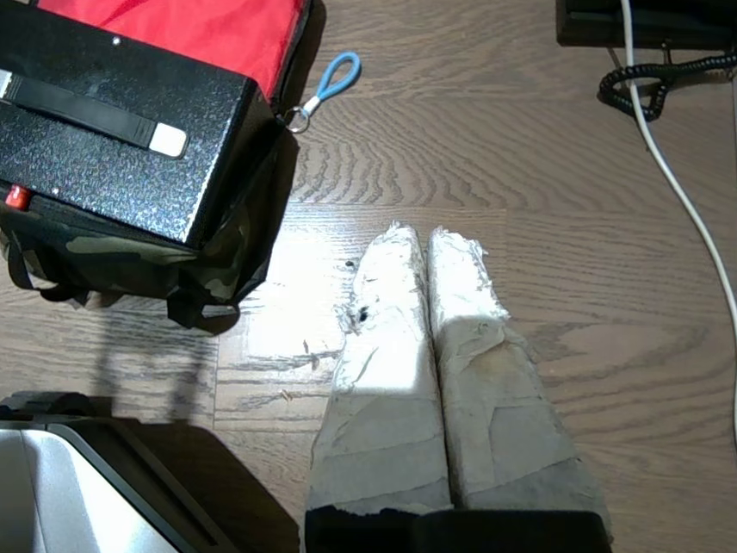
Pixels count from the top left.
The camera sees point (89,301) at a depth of 64.2 cm.
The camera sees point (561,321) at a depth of 62.6 cm.
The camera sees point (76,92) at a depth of 50.8 cm.
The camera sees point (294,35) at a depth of 62.5 cm.
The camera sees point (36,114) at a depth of 51.1 cm.
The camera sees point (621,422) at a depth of 61.1 cm.
